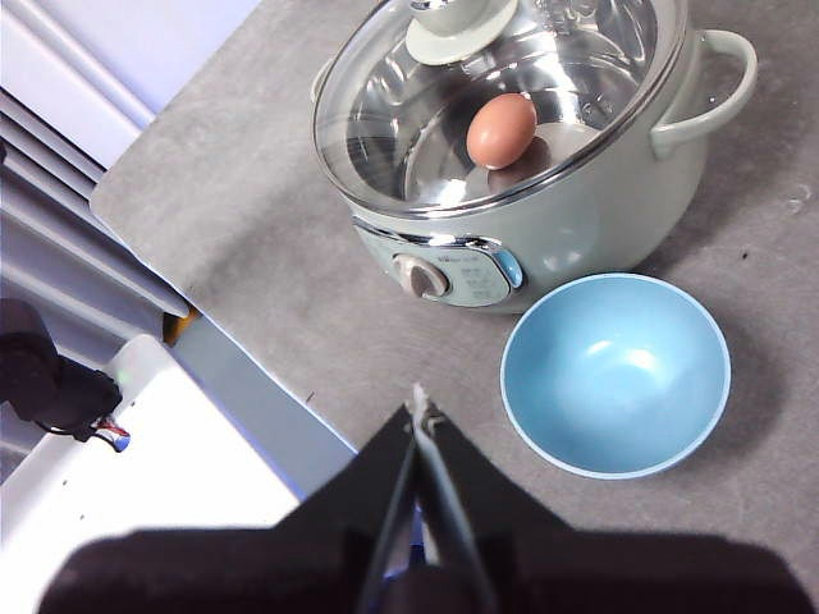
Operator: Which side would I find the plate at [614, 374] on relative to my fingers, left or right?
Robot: Confirmed: right.
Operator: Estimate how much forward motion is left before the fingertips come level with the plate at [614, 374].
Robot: 20.7 centimetres ahead.
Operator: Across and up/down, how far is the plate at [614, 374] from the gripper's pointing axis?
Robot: Shift 12.3 centimetres to the right and 9.9 centimetres down.
